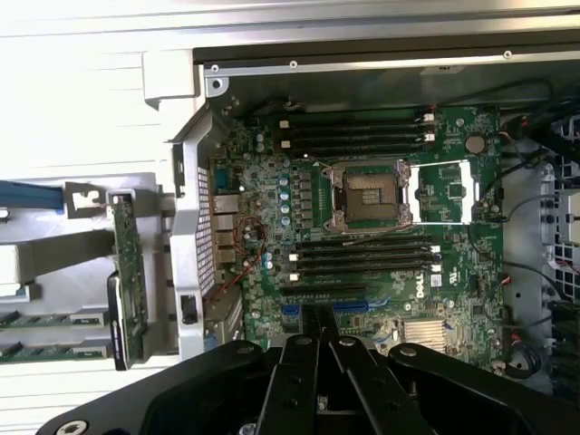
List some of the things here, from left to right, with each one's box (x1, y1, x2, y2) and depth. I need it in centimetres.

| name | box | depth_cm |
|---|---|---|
| blue plastic part | [0, 180, 64, 210] | 29.4 |
| green motherboard | [0, 339, 111, 363] | 38.1 |
| green motherboard | [0, 308, 108, 330] | 37.7 |
| green motherboard | [107, 194, 148, 371] | 32.6 |
| blue plastic part | [204, 334, 219, 352] | 26.3 |
| green motherboard | [210, 107, 503, 368] | 37.7 |
| blue plastic part | [214, 169, 228, 189] | 37.0 |
| blue plastic part | [282, 304, 299, 316] | 38.4 |
| blue plastic part | [333, 300, 369, 313] | 38.1 |
| silver heat sink | [403, 318, 446, 353] | 38.3 |

